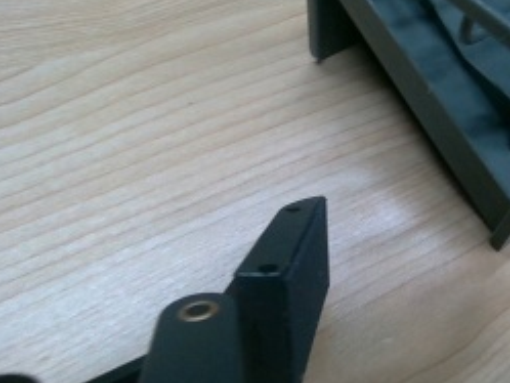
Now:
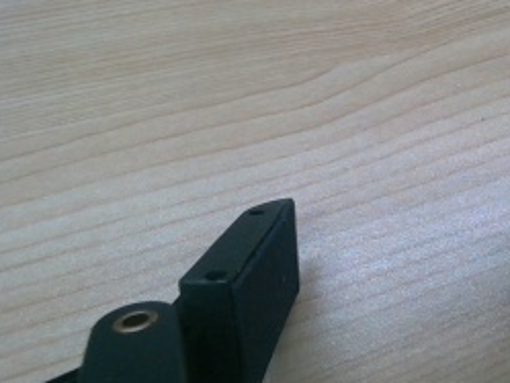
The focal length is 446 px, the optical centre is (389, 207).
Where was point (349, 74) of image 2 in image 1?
[55, 70]
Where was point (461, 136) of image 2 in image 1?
[167, 120]
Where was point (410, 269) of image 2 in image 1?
[102, 247]
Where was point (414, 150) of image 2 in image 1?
[118, 138]
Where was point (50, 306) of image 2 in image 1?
out of view
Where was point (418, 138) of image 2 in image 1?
[123, 126]
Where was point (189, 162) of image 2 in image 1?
out of view
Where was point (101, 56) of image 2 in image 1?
out of view
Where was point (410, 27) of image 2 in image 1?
[126, 21]
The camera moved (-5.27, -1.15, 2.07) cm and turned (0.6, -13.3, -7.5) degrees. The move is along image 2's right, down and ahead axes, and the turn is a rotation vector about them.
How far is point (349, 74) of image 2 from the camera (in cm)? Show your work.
Same point in image 1: (55, 70)
Lens distortion: small
Corrected for the turn = (55, 70) rotated by (-0.6, 13.3, 7.5) degrees = (212, 61)
Parallax in x = 212 - 349 = -137 px
Pixels from centre = 212 - 389 = -177 px
Depth = (focal length * move right - pixels from centre * move ahead) / parallax = (446 * (-5.27) - (-177) * 2.07) / (-137) = (-2350.42 - (-366.39)) / (-137) = -1984.03 / (-137) = 14.5 cm
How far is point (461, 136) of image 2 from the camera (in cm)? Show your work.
Same point in image 1: (167, 120)
Lens distortion: small
Corrected for the turn = (167, 120) rotated by (-0.6, 13.3, 7.5) degrees = (296, 112)
Parallax in x = 296 - 461 = -165 px
Pixels from centre = 296 - 389 = -93 px
Depth = (focal length * move right - pixels from centre * move ahead) / parallax = (446 * (-5.27) - (-93) * 2.07) / (-165) = (-2350.42 - (-192.51)) / (-165) = -2157.91 / (-165) = 13.1 cm
